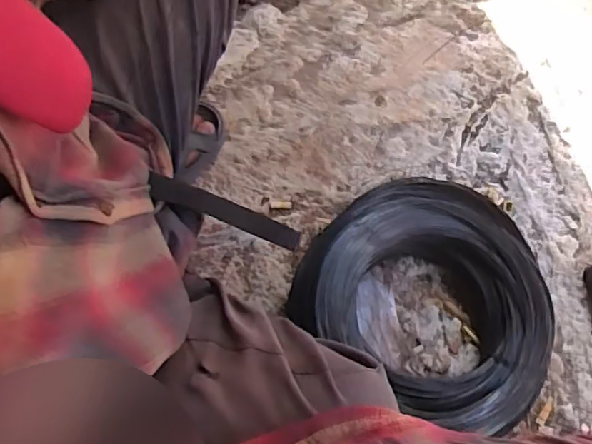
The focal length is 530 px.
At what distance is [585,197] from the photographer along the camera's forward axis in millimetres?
792

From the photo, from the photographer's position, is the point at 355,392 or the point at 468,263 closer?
the point at 355,392

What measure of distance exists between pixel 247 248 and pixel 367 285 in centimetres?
17.9

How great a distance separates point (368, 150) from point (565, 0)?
0.656 m

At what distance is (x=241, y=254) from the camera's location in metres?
0.769

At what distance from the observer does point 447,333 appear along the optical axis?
2.450 ft

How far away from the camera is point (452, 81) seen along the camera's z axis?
83.9 centimetres

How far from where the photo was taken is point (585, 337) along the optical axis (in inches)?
29.11

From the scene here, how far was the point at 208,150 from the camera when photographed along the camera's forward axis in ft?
2.572

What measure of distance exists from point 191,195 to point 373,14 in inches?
26.01

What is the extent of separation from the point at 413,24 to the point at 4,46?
778 millimetres

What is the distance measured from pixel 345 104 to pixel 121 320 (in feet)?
1.856

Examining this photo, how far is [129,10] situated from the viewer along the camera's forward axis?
498 mm

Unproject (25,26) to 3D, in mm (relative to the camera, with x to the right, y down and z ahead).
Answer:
(-118, -85, 241)

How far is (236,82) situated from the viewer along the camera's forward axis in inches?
33.40

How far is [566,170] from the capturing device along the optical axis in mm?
801

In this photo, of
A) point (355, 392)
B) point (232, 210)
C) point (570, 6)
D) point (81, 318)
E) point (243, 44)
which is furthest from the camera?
point (570, 6)

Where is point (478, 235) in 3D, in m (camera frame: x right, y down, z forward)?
(0.245, 0.019, 0.703)

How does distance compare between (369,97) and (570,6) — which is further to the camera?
(570,6)

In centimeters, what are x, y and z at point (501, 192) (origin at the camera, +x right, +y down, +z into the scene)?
(31.5, -4.5, 79.7)

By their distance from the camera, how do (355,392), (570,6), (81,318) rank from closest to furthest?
(81,318), (355,392), (570,6)

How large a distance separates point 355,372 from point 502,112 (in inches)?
23.57

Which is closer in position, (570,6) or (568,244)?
(568,244)
